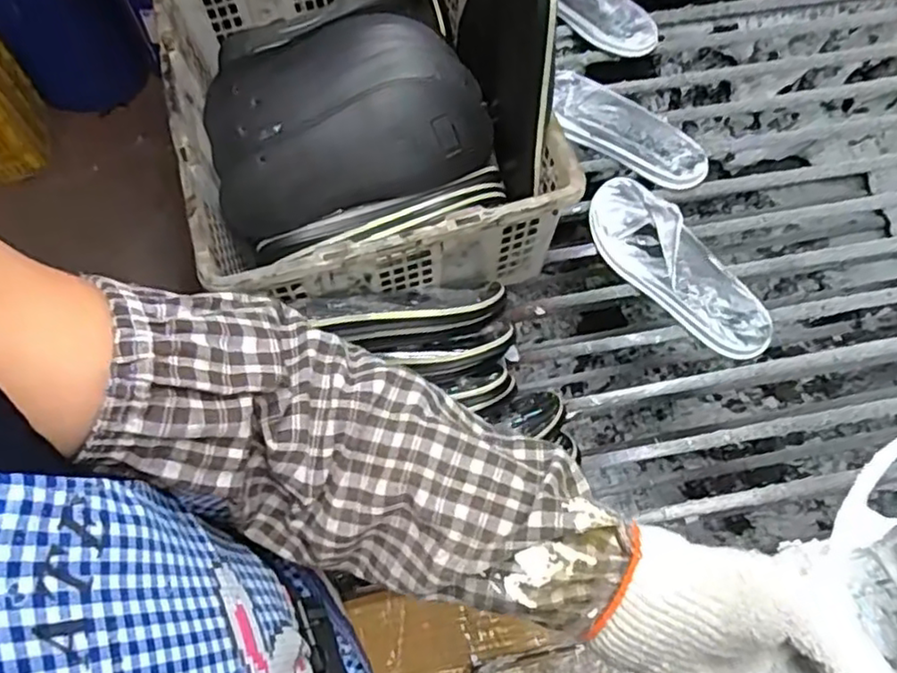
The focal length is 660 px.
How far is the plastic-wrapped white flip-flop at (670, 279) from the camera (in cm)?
78.9
